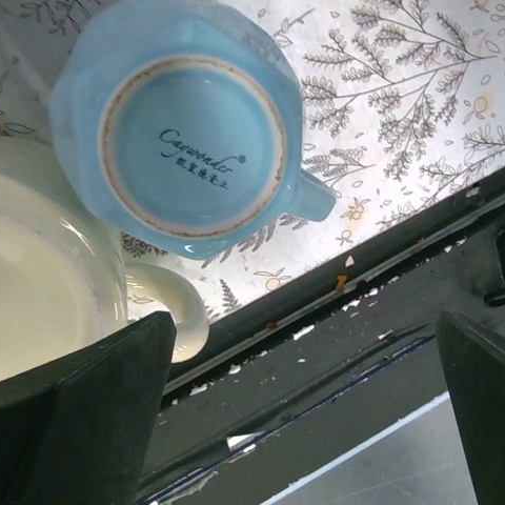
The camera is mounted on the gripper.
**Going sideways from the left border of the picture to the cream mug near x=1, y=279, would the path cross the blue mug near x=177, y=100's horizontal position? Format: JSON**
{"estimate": "no"}

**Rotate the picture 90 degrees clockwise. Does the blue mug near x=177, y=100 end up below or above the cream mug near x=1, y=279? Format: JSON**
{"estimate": "below"}

